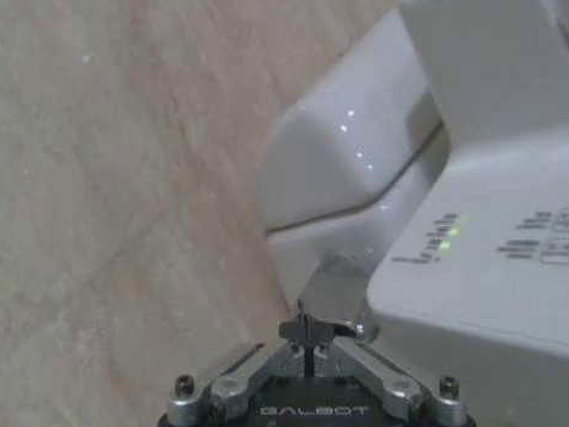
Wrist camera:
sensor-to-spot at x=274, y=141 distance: 299 mm
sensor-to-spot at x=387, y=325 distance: 165 mm
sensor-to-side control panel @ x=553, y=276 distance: 127 mm
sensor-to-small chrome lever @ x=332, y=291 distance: 245 mm
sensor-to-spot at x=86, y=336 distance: 297 mm
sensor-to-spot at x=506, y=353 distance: 126 mm
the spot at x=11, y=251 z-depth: 284 mm
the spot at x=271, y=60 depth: 416 mm
